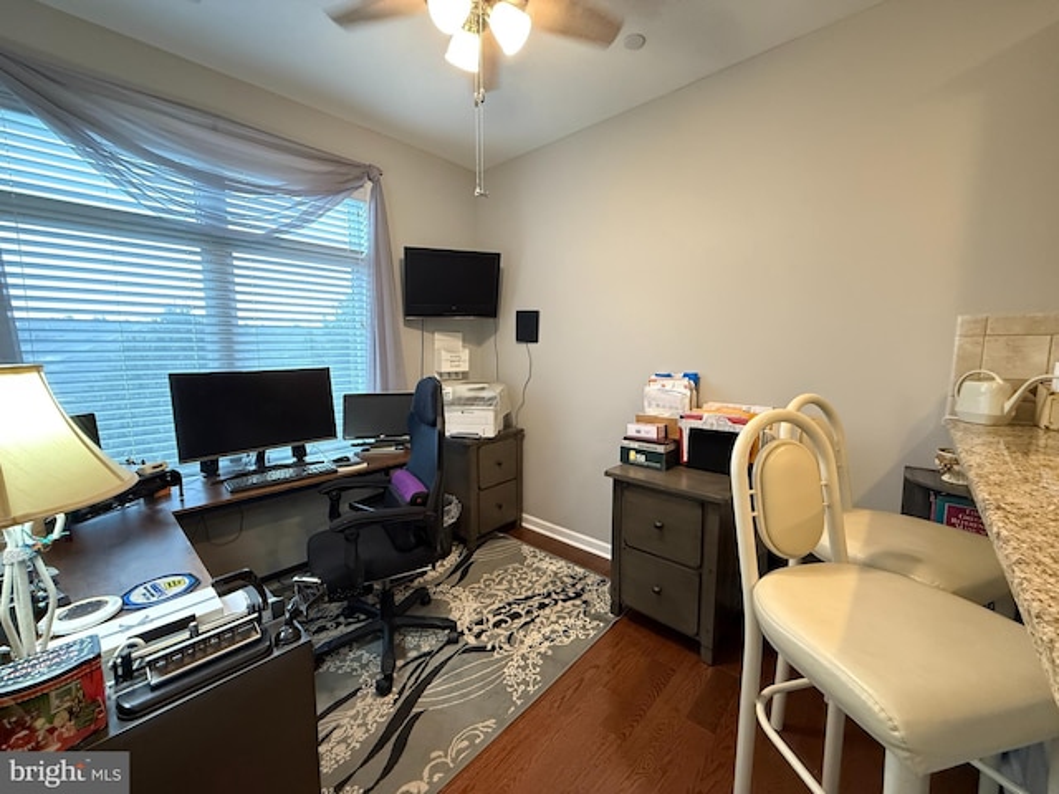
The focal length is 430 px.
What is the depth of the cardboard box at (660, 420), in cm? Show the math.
Endpoints: (634, 415), (680, 432)
Actual size ≈ 25.1 cm
Size in pixels = √((680 - 634)² + (432 - 415)²) = 49 px
Depth = focal length · actual size / size in pixels = 430 · 25.1 / 49 = 220.3 cm
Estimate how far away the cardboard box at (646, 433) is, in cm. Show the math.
Endpoints: (625, 430), (667, 433)
Actual size ≈ 20.3 cm
Size in pixels = √((667 - 625)² + (433 - 430)²) = 42 px
Depth = focal length · actual size / size in pixels = 430 · 20.3 / 42 = 207.8 cm
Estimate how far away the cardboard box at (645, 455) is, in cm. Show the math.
Endpoints: (619, 453), (678, 457)
Actual size ≈ 28.5 cm
Size in pixels = √((678 - 619)² + (457 - 453)²) = 59 px
Depth = focal length · actual size / size in pixels = 430 · 28.5 / 59 = 207.7 cm
